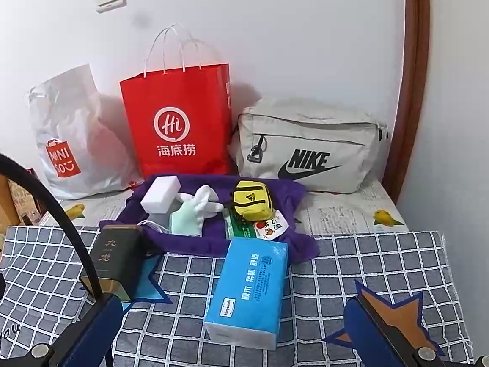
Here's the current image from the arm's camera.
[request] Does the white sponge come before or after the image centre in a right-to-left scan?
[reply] After.
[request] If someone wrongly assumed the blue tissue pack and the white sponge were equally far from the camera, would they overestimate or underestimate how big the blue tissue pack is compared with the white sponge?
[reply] Overestimate.
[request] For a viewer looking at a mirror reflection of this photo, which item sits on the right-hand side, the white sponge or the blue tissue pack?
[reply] The white sponge.
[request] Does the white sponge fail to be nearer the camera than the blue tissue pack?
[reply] Yes.
